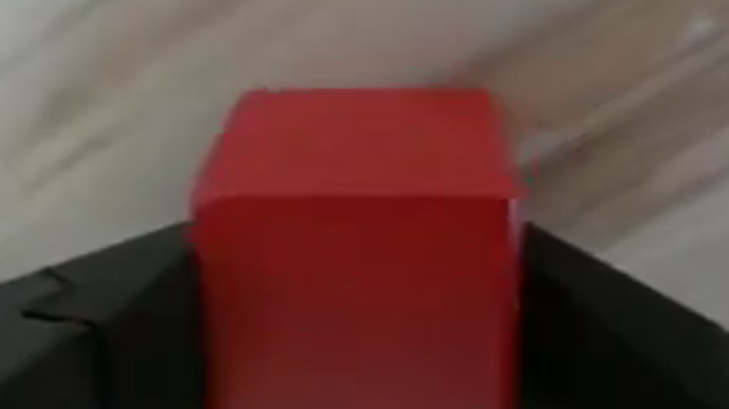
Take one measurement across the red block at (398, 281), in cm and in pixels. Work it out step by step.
True size ≈ 2.9 cm
Edge pixels: (202, 281), (517, 281)
Size in the image = 517 - 202 = 315 px
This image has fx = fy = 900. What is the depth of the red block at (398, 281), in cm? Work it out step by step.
Depth = focal length * true size / size in the image = 900 * 2.9 / 315 = 8.3 cm
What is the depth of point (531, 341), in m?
0.089
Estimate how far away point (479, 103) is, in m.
0.100
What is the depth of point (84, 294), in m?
0.073
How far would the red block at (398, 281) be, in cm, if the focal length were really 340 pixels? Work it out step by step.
Depth = focal length * true size / size in the image = 340 * 2.9 / 315 = 3.1 cm
